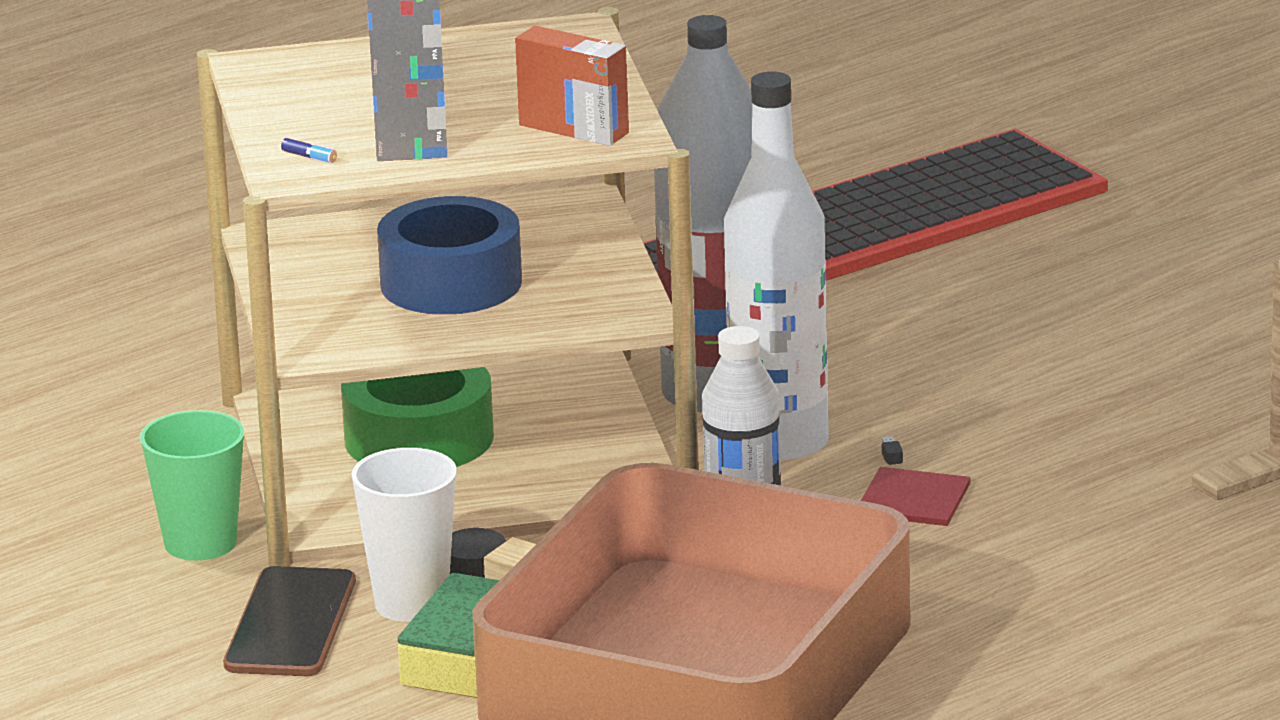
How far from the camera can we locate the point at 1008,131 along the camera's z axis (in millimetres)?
4746

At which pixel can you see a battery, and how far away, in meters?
[308, 150], 4.046 meters

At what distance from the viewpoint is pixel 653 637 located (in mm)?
4003

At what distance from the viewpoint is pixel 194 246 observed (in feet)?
15.175

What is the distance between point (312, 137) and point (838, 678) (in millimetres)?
576

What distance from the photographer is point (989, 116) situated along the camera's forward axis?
15.779ft

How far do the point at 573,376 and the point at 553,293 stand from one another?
20.7cm

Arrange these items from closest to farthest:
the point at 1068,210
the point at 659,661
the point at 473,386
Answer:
the point at 659,661 < the point at 473,386 < the point at 1068,210

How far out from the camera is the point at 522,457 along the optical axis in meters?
4.245

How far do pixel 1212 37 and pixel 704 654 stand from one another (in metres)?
1.184

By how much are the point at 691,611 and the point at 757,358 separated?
19.7cm

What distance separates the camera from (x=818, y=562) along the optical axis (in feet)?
13.273

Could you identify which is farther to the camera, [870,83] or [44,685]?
[870,83]

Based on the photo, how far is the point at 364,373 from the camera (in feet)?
13.349

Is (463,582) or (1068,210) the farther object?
(1068,210)

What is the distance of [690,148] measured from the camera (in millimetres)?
4225

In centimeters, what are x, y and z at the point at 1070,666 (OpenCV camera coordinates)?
(30.6, 21.8, 395.3)

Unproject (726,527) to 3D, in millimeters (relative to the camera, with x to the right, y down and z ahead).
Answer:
(63, 123, 4068)
